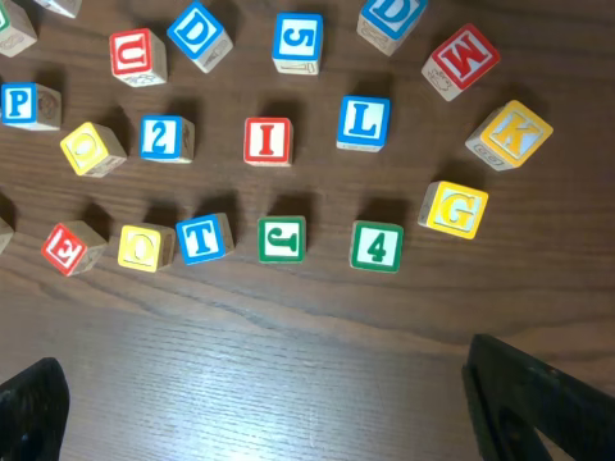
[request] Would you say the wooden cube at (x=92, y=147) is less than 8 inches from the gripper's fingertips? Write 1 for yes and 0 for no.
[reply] 0
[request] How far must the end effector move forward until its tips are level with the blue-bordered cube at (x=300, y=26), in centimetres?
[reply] About 22.6 centimetres along the axis.
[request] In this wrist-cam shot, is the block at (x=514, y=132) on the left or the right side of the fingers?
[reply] Right.
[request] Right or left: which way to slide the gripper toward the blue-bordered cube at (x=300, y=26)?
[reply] Right, judging by the image.
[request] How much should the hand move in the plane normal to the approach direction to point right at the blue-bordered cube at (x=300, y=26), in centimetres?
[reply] Move the gripper 3.0 centimetres to the right and 7.9 centimetres up.
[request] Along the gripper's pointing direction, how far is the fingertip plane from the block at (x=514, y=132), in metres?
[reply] Around 0.180 metres to go.
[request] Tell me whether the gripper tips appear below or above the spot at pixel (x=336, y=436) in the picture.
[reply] In the picture, the gripper tips are above the spot at pixel (x=336, y=436).
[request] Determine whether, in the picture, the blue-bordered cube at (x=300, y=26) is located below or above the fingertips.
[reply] The blue-bordered cube at (x=300, y=26) appears above the fingertips in the picture.
